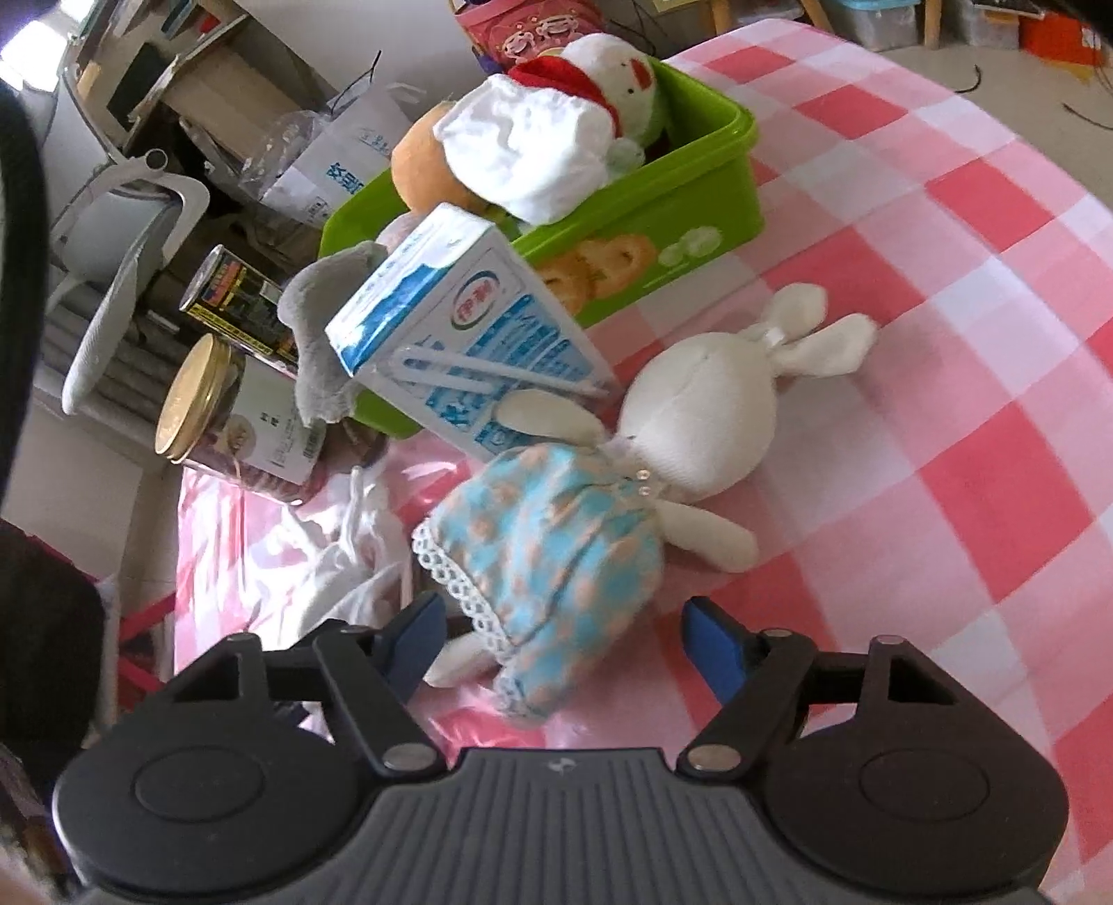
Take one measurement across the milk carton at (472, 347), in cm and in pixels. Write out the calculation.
True size ≈ 6.2 cm
Endpoints: (405, 413), (541, 282)
Apparent size = sqrt((541 - 405)^2 + (413 - 282)^2) = 189 px
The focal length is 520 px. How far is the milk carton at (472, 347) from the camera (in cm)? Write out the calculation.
Distance = focal length * true size / apparent size = 520 * 6.2 / 189 = 17.1 cm
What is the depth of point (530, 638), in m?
0.156
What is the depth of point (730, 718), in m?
0.065
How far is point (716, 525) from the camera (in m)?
0.159
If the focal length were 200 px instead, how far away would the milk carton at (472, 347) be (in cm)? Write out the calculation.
Distance = focal length * true size / apparent size = 200 * 6.2 / 189 = 6.6 cm
